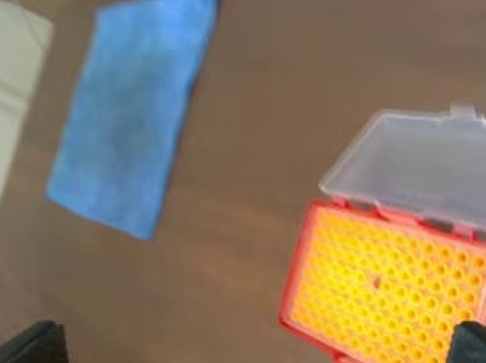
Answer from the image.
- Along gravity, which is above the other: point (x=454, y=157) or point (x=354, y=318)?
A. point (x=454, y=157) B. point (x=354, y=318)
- B
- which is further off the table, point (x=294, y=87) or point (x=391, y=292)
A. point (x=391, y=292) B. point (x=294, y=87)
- A
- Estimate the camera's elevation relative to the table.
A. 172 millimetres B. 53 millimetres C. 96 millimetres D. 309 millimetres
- D
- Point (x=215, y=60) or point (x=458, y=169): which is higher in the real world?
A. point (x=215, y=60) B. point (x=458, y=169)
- B
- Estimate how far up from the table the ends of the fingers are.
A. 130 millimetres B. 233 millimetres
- B
